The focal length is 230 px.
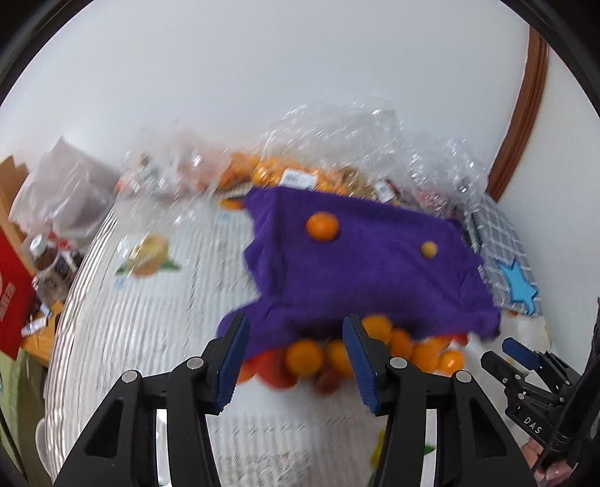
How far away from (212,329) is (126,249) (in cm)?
14.6

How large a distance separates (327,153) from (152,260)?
1.104 ft

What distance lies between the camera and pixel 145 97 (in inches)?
11.38

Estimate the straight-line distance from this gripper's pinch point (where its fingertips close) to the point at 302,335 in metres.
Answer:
0.080

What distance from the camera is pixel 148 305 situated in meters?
0.204

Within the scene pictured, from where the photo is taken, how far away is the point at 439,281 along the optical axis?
29.4cm

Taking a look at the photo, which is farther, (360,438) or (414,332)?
(414,332)

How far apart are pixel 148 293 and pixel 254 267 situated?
4.85 inches

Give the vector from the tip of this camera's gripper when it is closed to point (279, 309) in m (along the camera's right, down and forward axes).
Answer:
(-0.014, 0.008, 0.061)

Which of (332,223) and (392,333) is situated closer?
(392,333)

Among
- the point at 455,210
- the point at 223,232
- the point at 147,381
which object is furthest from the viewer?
the point at 455,210

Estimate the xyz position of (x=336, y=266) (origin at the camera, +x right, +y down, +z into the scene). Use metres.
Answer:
(0.051, 0.009, 0.283)

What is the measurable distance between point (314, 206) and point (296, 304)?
0.160m

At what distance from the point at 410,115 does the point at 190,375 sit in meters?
0.567

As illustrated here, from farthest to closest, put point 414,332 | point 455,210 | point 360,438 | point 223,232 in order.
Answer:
point 455,210 > point 223,232 > point 414,332 > point 360,438

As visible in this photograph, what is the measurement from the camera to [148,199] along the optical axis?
25.0 centimetres

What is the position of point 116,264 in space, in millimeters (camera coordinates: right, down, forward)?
(-224, 7, 225)

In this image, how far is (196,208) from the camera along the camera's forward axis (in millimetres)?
308

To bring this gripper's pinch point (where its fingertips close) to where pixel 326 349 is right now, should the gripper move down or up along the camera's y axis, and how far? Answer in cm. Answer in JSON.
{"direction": "down", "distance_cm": 4.7}

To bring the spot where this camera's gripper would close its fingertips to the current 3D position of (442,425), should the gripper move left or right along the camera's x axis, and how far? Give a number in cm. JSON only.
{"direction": "right", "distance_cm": 5.1}

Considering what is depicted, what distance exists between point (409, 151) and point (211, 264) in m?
0.409

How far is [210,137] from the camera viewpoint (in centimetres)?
38.7

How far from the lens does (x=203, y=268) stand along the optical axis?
25.0cm

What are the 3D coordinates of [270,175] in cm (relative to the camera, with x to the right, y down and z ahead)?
(-4.4, -14.2, 37.2)

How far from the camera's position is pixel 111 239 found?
247 mm

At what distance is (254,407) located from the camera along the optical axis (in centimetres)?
16.3

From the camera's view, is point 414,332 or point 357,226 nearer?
point 414,332
